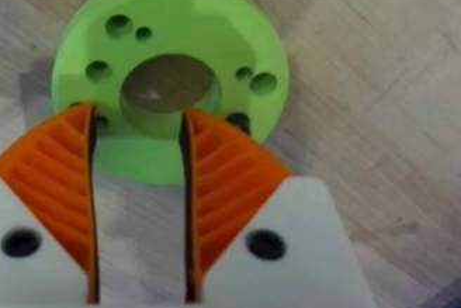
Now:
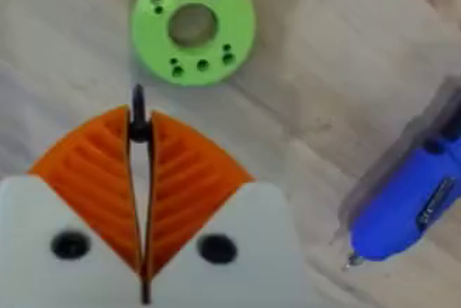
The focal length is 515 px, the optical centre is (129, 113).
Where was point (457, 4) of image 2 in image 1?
out of view
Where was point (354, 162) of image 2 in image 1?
[440, 271]
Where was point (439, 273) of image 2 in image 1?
out of view
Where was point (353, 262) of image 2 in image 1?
out of view
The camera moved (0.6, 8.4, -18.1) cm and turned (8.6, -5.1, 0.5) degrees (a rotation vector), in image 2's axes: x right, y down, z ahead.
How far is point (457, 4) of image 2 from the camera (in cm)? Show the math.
In image 1: out of view, so can't triangulate
Estimated depth ~ 37.5 cm
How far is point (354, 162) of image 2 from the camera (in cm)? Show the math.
In image 1: (440, 271)
Lens distortion: small
With the camera's turn undone = (440, 271) rotated by (-8.6, 5.1, -0.5) degrees = (531, 371)
Disparity in y = 371 - 162 = 209 px
Pixels from centre = 371 - 113 = 258 px
Depth = (focal length * move down - pixels from centre * move ahead) / disparity = (515 * 8.4 - 258 * (-18.1)) / 209 = (4326 - (-4669.8)) / 209 = 8995.8 / 209 = 43.0 cm
